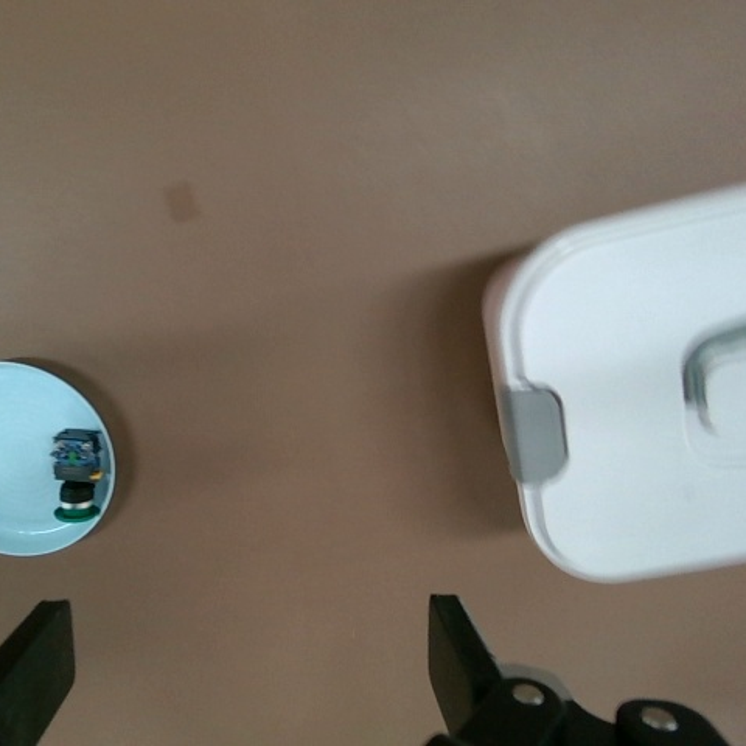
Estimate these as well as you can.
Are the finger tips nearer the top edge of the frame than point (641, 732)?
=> yes
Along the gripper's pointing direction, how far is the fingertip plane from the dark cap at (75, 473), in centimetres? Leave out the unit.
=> 35.6
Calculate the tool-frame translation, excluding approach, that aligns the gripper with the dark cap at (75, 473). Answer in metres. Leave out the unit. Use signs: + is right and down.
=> [-0.179, 0.051]
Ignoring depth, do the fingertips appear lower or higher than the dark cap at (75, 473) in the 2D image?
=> lower
